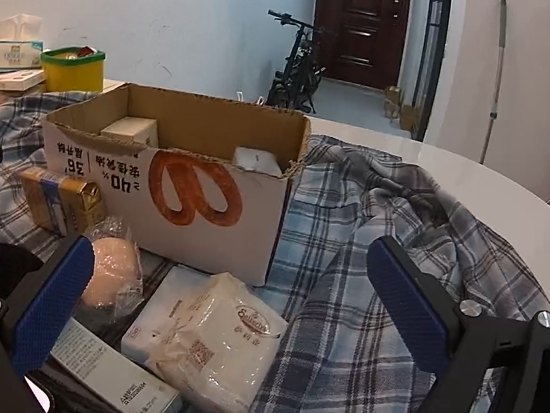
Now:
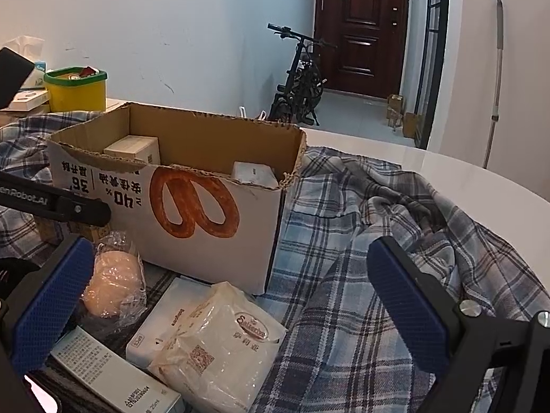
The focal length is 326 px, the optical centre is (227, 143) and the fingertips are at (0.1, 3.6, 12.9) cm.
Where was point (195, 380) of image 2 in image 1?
[195, 378]
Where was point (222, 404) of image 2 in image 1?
[223, 402]
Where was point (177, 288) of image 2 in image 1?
[175, 278]
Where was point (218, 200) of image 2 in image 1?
[221, 187]
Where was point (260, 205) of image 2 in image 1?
[264, 194]
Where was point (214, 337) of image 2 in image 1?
[214, 332]
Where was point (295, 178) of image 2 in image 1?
[301, 166]
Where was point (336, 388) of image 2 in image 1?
[336, 385]
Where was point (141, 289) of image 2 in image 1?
[138, 278]
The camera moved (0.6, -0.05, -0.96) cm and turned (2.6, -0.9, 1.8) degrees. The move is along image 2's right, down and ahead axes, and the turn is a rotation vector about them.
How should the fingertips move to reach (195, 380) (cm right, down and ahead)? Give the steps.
Match in image 1: (195, 378)
Lens distortion: too large to triangulate
Depth ≈ 13.1 cm
Right of the camera ≈ -1.6 cm
Down from the camera ≈ 11.9 cm
From the fingertips = (right, down, depth) - fingertips = (-1.6, 11.9, 13.1) - (0.1, 3.6, 12.9) = (-1.7, 8.3, 0.2) cm
Would the fingertips close on that exact spot? no
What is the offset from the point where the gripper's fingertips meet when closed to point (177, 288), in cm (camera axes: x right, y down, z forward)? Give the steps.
Match in image 1: (175, 278)
Lens distortion: too large to triangulate
Depth ≈ 21.1 cm
Right of the camera ≈ -3.5 cm
Down from the camera ≈ 10.2 cm
From the fingertips = (right, down, depth) - fingertips = (-3.5, 10.2, 21.1) - (0.1, 3.6, 12.9) = (-3.6, 6.6, 8.2) cm
Would the fingertips close on that exact spot? no
